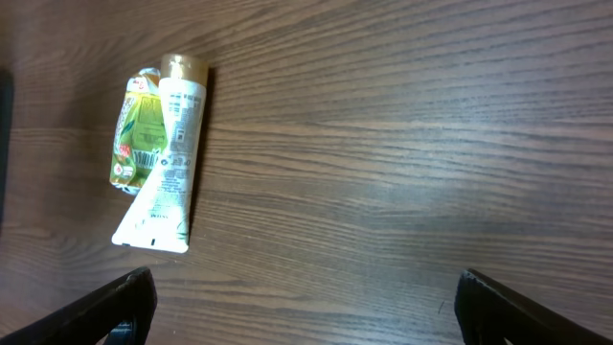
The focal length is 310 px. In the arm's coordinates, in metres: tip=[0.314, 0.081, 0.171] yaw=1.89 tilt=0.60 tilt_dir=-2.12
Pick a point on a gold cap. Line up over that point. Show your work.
Gold cap: pixel (186, 67)
Spot straight below the gripper: (392, 217)
Gap right in the image ≈ -0.196 m
Gap up in the image ≈ 0.143 m
Image right, in the arm's axes = (cos(yaw), sin(yaw)) = (cos(1.89), sin(1.89)) = (-0.314, 0.949)
Image up, in the arm's axes = (-sin(yaw), cos(yaw)) = (-0.949, -0.314)
Move = gap right · image right + gap up · image up = -0.196 · (-0.314, 0.949) + 0.143 · (-0.949, -0.314) = (-0.074, -0.231) m
Goal = tip + move = (0.314, 0.081) + (-0.074, -0.231) = (0.240, -0.150) m
Distance to move = √((-0.074)² + (-0.231)²) = 0.243 m
Lined up before moving (within 0.02 m)? 0.243 ≥ 0.02, so no
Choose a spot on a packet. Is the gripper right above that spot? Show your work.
Packet: pixel (139, 144)
Spot straight below the gripper: (392, 217)
Gap right in the image ≈ -0.267 m
Gap up in the image ≈ 0.068 m
Image right, in the arm's axes = (cos(yaw), sin(yaw)) = (cos(1.89), sin(1.89)) = (-0.314, 0.949)
Image up, in the arm's axes = (-sin(yaw), cos(yaw)) = (-0.949, -0.314)
Move = gap right · image right + gap up · image up = -0.267 · (-0.314, 0.949) + 0.068 · (-0.949, -0.314) = (0.019, -0.275) m
Goal = tip + move = (0.314, 0.081) + (0.019, -0.275) = (0.333, -0.194) m
Distance to move = √(0.019² + (-0.275)²) = 0.276 m
Lined up (within 0.02 m)? 0.276 ≥ 0.02, so no
